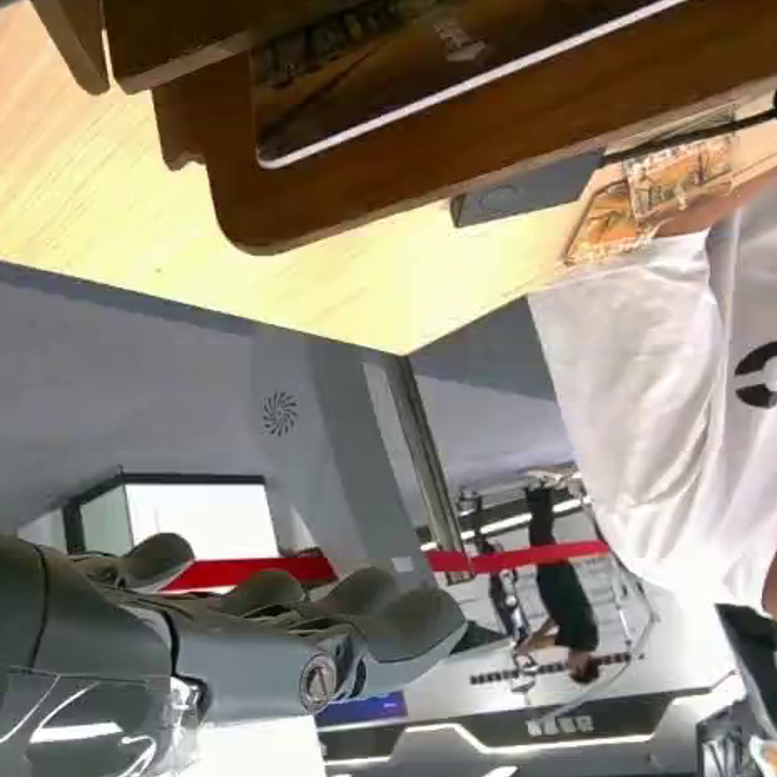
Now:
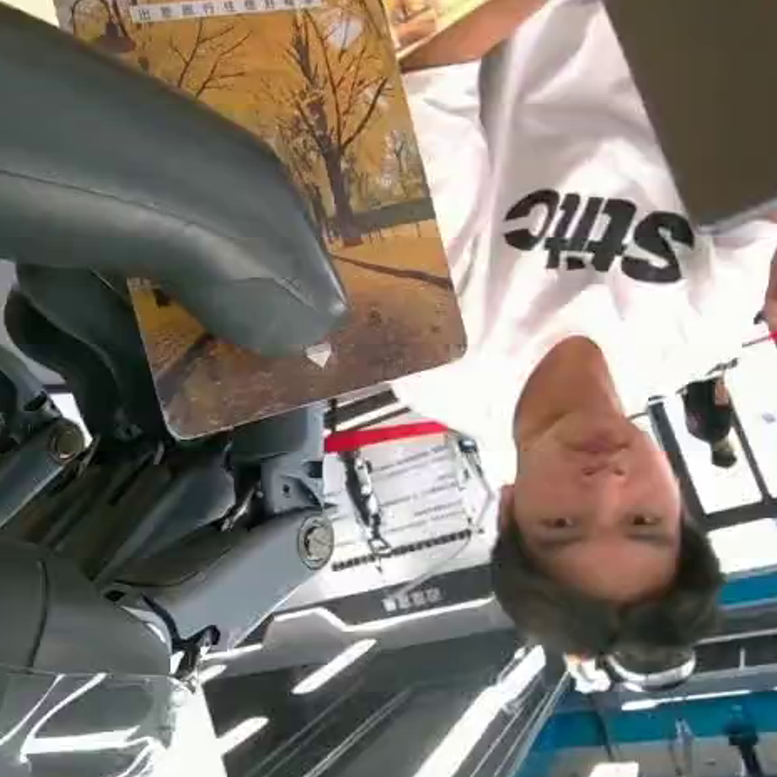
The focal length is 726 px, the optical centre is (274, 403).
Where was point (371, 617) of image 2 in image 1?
[513, 741]
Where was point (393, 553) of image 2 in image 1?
[539, 672]
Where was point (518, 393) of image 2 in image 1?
[770, 556]
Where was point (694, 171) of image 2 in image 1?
out of view
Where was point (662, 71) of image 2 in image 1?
out of view
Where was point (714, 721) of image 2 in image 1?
out of view
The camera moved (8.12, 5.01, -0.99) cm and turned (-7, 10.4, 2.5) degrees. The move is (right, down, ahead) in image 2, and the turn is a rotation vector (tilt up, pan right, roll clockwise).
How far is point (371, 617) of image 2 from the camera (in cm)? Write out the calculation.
Same point in image 1: (513, 741)
Lens distortion: small
Without the rotation = (513, 741) rotated by (7, -10.4, -2.5) degrees = (378, 620)
Shift in x = 378 - 371 = 7 px, too small to triangulate
Depth by eye ~ 743.9 cm
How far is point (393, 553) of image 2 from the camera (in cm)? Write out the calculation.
Same point in image 1: (539, 672)
Lens distortion: small
Without the rotation = (539, 672) rotated by (7, -10.4, -2.5) degrees = (400, 557)
Shift in x = 400 - 393 = 7 px, too small to triangulate
Depth by eye ~ 721.5 cm
